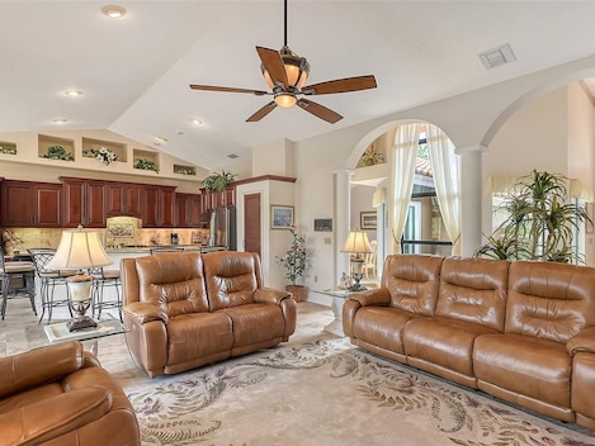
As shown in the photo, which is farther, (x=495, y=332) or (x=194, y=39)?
(x=194, y=39)

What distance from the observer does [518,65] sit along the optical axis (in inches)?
148

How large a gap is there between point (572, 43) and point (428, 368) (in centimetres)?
326

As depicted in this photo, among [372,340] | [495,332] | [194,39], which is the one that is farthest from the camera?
[194,39]

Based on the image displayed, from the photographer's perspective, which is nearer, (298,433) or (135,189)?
(298,433)

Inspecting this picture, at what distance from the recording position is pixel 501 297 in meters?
3.20

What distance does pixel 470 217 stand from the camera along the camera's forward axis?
437 centimetres

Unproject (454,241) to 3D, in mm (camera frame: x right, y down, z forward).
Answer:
(2525, 294, 5795)

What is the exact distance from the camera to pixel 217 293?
13.1 ft

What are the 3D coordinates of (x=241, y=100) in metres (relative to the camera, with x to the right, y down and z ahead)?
(-0.87, -1.93, 5.86)

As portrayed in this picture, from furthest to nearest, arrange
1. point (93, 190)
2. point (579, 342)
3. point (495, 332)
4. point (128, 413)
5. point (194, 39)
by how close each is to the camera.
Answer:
1. point (93, 190)
2. point (194, 39)
3. point (495, 332)
4. point (579, 342)
5. point (128, 413)

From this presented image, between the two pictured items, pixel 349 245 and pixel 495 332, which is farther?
pixel 349 245

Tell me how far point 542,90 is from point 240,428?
14.2 feet

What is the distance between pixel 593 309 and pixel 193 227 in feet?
30.0

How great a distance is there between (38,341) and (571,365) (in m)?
3.62

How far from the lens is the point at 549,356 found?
2393mm

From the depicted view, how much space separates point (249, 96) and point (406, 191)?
10.4ft

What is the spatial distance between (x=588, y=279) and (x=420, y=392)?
1.57 m

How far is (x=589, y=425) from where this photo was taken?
2.24 m

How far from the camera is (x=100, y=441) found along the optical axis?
1.48 meters

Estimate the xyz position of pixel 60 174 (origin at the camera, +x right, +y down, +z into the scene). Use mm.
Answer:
(-5369, -1109, 8596)

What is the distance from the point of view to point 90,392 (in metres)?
1.49

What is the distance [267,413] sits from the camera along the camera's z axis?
2.61m
